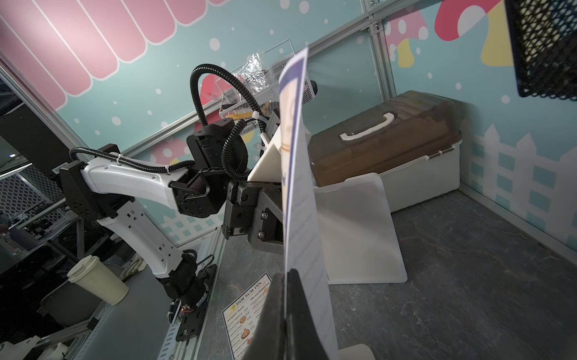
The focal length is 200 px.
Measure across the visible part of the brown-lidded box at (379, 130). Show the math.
Physical size ≈ 16.8 cm
Edge pixels: (372, 107), (392, 168)
Size in pixels = √((392 − 372)² + (168 − 107)²) = 64 px
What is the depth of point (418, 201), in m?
0.512
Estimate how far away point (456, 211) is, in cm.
46.2
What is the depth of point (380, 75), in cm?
65.3
